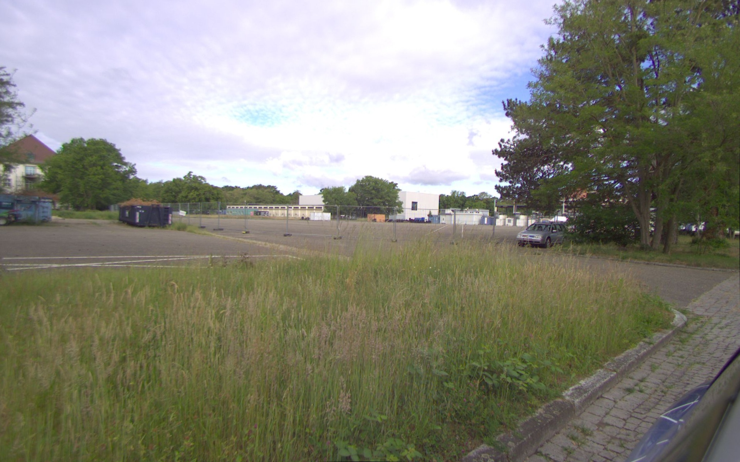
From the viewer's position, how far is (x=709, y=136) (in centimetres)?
1495

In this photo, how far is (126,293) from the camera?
4729mm

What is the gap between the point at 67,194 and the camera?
63724 mm

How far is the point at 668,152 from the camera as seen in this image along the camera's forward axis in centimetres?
1684

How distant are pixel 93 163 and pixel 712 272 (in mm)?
77662

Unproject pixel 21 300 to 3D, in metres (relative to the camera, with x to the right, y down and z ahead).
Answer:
(-3.80, 0.78, 4.23)

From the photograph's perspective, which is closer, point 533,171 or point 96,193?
point 533,171

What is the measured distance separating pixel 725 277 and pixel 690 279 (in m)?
2.04

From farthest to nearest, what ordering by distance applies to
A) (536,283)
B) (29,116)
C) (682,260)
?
1. (29,116)
2. (682,260)
3. (536,283)

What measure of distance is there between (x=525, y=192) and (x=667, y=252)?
10239 mm

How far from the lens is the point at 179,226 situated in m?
27.0

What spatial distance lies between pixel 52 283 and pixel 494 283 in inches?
233

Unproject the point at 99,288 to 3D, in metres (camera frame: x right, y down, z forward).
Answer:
(-3.42, 0.77, 4.93)

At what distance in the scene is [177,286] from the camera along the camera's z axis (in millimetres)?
4758

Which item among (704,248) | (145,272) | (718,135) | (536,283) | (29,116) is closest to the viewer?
(536,283)

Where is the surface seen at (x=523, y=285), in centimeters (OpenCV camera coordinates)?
(232, 82, 561)

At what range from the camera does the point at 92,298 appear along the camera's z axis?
178 inches

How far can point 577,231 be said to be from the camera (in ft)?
65.3

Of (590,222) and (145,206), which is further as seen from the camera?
(145,206)

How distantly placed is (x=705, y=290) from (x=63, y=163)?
79.3 meters

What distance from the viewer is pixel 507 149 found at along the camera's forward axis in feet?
88.6

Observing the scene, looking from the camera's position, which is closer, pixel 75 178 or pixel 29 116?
pixel 29 116

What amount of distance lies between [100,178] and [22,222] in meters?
49.4
